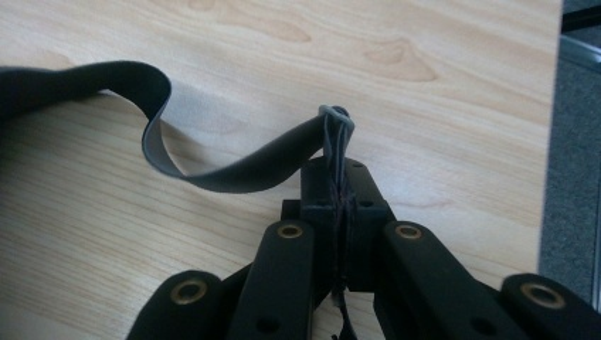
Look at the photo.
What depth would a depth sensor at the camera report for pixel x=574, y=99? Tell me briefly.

Roughly 98.5 cm from the viewpoint.

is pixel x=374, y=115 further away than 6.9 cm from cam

yes

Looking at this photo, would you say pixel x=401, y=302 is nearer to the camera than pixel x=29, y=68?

yes

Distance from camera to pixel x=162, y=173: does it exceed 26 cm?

no

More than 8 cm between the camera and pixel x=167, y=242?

yes

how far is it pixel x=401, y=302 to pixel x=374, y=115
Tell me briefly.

Estimated: 9.9 cm.

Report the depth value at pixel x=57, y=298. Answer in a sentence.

It's 11.2 cm away.

